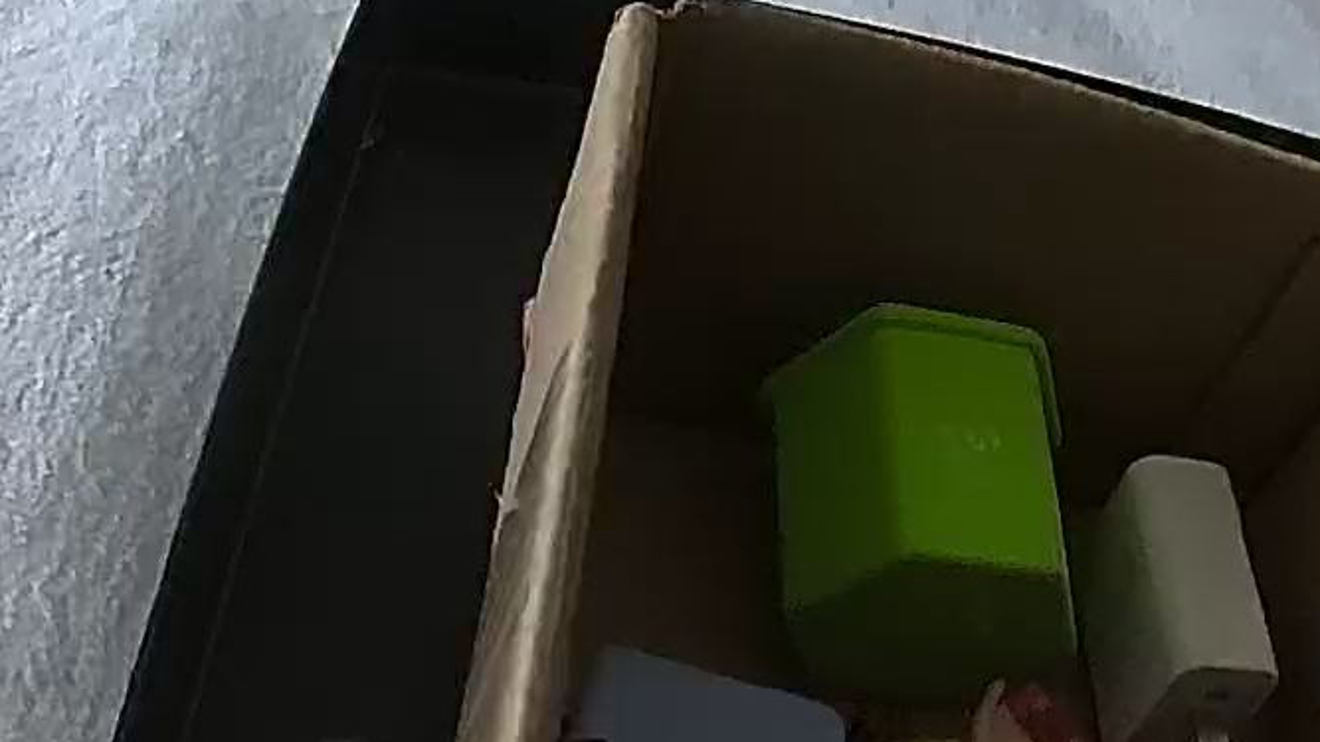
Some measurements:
Which way should the wrist shift in the image, right or left, to go from hovering above the green block at 921,422 to hovering above the white charger at 1174,620?

right

Sliding a ruler held flat across the picture from its bottom edge upward, which of the white charger at 1174,620 or the green block at 921,422 does the ruler reach first?

the white charger

Between the white charger at 1174,620 and the green block at 921,422, which would min() with key set to pixel x return, the green block at 921,422 or the white charger at 1174,620?

the green block

